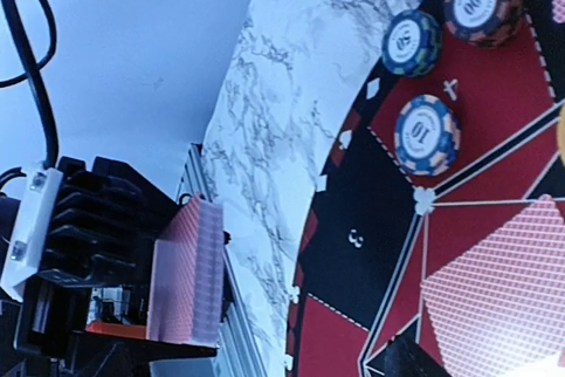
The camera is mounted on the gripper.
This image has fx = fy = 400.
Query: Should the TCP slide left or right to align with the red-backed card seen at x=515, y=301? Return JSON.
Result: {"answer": "right"}
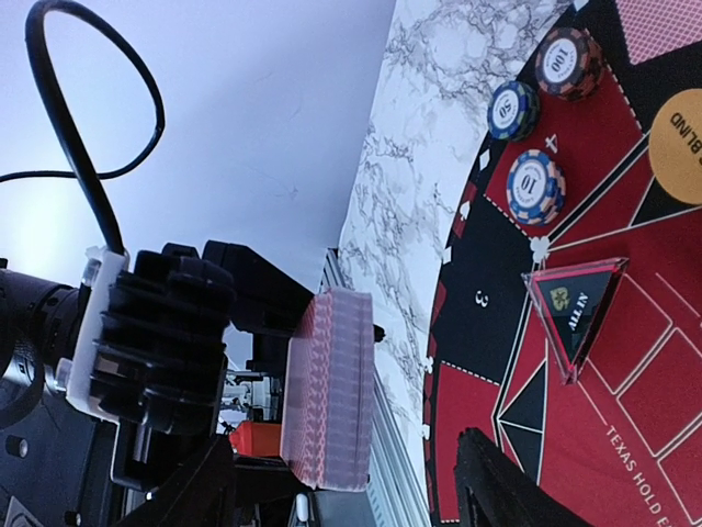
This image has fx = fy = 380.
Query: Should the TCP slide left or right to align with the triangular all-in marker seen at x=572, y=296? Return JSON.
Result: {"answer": "right"}
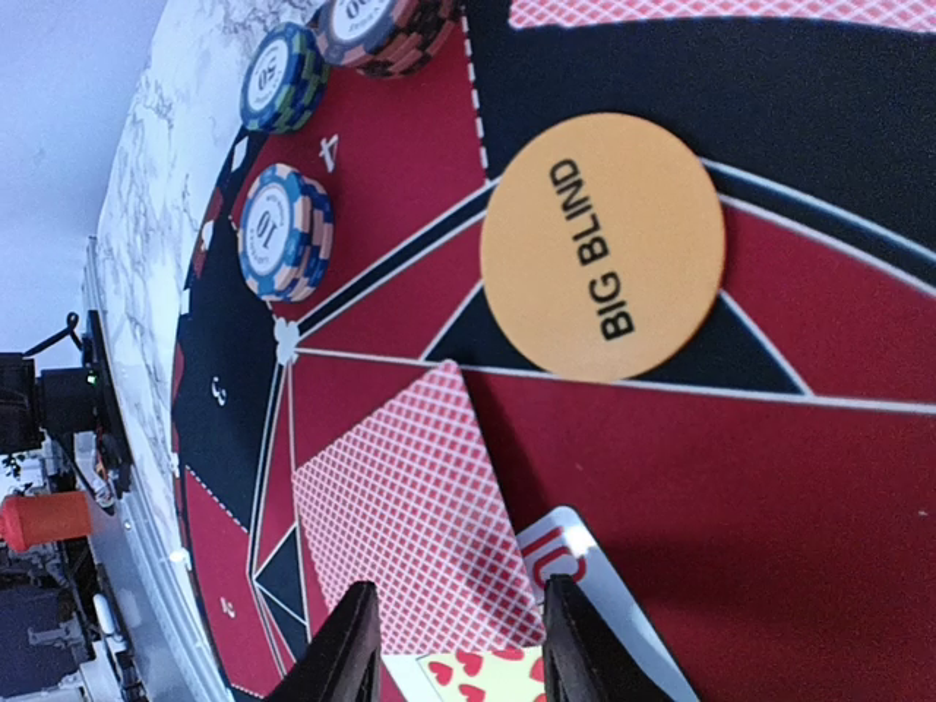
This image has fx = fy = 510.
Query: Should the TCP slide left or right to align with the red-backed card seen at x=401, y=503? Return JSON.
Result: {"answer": "left"}
